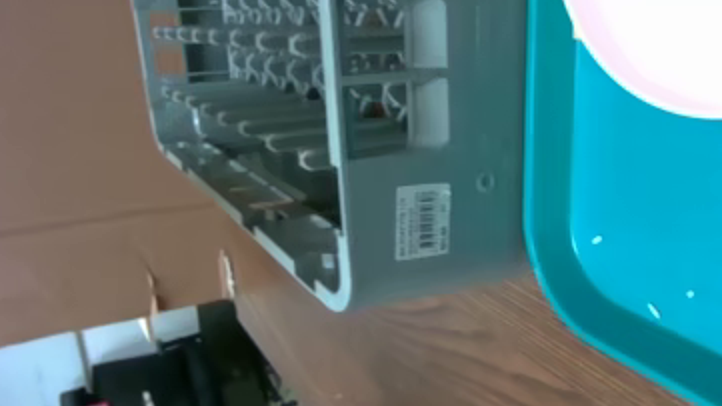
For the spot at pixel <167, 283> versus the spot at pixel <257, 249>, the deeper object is the spot at pixel <167, 283>.
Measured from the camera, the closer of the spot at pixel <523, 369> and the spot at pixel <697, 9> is the spot at pixel <697, 9>.
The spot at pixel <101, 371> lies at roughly 321.3 centimeters from the camera.
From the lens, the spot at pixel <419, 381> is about 46.3 centimeters away.
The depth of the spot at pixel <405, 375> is 48.3 centimeters.
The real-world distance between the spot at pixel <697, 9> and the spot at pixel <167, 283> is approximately 86.3 centimeters.
